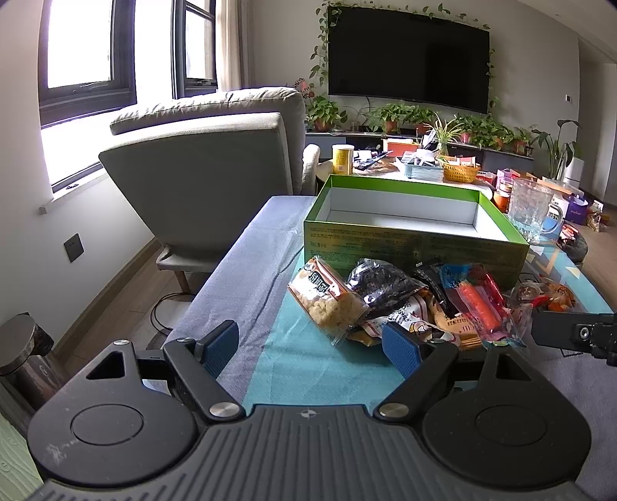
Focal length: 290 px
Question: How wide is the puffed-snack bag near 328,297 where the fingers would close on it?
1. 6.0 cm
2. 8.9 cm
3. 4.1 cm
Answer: 3

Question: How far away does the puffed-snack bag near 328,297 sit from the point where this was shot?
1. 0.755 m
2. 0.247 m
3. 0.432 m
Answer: 2

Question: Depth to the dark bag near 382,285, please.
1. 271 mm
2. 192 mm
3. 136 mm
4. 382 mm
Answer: 1

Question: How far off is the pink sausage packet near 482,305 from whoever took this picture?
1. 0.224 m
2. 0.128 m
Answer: 1

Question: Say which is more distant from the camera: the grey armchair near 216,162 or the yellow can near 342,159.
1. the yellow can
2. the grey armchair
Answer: 1

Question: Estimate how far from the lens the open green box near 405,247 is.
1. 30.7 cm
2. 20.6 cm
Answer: 1

